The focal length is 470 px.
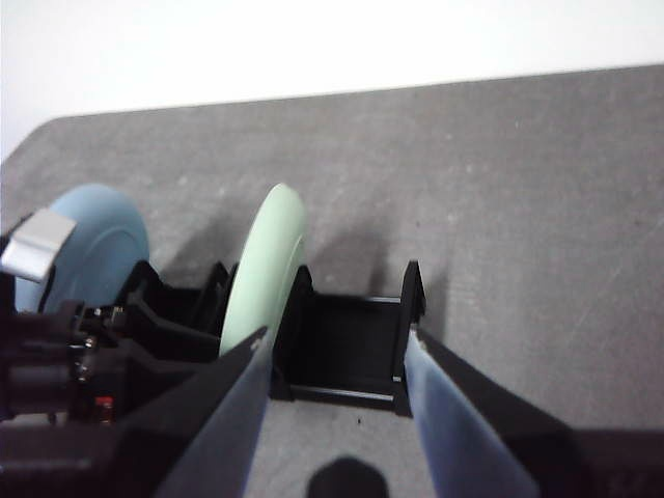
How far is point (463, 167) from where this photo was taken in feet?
1.963

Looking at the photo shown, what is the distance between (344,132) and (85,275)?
1.360 ft

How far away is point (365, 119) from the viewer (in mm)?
707

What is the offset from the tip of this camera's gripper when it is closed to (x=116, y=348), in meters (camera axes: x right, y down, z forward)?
(-0.137, 0.036, 0.154)

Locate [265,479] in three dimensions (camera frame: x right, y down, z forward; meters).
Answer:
(-0.066, 0.204, 0.412)

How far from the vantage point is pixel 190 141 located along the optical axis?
2.544ft

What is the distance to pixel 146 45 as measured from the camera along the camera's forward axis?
780mm

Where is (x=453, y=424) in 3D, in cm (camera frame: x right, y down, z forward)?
(2.3, 3.6, 9.5)

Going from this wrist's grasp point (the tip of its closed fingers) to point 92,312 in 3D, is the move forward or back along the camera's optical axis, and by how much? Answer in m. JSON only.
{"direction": "forward", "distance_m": 0.180}

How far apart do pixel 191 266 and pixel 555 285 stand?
16.71 inches

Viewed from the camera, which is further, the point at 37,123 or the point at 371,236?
the point at 37,123

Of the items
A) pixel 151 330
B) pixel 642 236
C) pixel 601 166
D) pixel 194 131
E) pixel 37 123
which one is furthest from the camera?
pixel 37 123

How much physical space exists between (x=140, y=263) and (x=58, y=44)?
0.545 meters

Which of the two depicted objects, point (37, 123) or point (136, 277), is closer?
point (136, 277)

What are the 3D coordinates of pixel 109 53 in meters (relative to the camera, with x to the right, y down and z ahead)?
(-0.396, -0.334, 0.806)

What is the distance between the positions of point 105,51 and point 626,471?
940 mm

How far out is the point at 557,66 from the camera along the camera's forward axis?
67.7 cm

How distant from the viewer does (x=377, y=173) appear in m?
0.628

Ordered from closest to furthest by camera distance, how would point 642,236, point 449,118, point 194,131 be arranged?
point 642,236 → point 449,118 → point 194,131

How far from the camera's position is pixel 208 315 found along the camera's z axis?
450mm

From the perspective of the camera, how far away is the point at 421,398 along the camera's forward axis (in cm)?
11.4

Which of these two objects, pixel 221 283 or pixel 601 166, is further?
pixel 601 166

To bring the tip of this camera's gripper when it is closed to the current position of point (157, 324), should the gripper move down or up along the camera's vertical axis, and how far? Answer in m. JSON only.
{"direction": "down", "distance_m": 0.033}

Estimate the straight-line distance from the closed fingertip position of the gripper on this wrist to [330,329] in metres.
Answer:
0.358

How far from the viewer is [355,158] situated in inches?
25.91

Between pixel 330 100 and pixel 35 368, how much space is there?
0.608 meters

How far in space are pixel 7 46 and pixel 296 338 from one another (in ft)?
2.619
